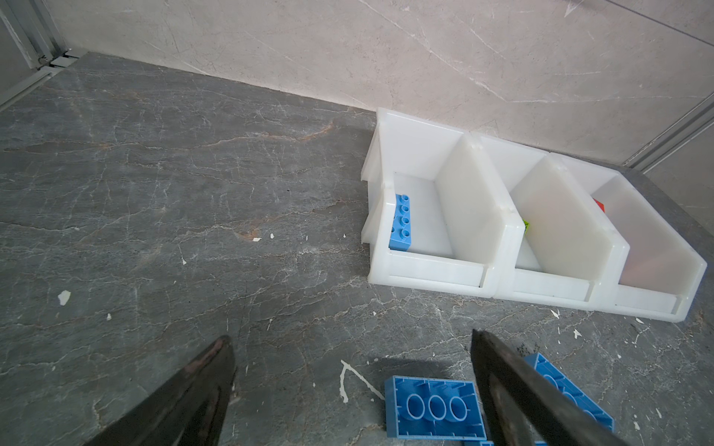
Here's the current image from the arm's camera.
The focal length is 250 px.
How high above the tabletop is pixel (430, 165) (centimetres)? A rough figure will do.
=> 3
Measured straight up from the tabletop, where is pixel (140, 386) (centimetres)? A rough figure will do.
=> 0
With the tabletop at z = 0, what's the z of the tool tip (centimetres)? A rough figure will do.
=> 11
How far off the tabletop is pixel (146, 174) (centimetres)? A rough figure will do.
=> 0
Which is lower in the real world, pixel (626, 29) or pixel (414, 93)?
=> pixel (414, 93)
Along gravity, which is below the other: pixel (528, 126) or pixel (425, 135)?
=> pixel (528, 126)
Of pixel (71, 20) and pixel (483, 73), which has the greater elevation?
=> pixel (483, 73)
